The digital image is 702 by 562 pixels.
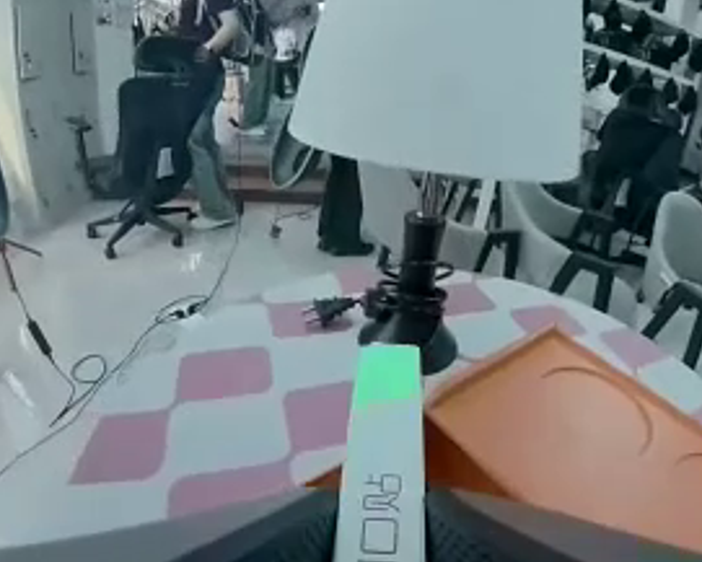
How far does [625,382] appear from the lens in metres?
0.233

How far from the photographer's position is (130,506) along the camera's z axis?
0.222 m

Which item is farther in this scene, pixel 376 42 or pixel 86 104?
pixel 86 104

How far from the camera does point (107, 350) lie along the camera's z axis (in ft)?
4.476

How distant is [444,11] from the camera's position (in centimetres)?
18.6

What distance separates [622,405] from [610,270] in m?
0.761

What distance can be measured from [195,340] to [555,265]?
2.805 feet

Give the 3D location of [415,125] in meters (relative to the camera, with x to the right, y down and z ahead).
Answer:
(0.033, -0.082, 0.196)

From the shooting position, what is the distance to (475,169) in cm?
19.3

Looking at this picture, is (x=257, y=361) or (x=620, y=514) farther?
(x=257, y=361)

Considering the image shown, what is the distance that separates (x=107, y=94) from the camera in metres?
2.887

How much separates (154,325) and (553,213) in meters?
1.566

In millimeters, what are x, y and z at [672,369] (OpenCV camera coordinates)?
(355, 95, 343)

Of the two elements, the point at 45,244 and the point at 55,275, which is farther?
the point at 45,244

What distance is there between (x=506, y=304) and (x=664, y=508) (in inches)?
12.43

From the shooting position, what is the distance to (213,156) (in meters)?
2.339

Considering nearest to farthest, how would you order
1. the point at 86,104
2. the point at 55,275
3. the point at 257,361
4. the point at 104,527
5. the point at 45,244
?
the point at 104,527
the point at 257,361
the point at 55,275
the point at 45,244
the point at 86,104

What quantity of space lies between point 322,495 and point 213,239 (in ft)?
7.579

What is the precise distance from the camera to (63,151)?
2.483 meters

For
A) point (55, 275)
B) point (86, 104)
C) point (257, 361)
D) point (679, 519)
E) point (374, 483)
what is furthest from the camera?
point (86, 104)

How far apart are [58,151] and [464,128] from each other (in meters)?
3.238

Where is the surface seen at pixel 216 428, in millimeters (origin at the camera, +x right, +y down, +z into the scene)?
(-106, 113, 284)

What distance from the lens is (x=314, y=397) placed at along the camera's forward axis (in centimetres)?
31.6
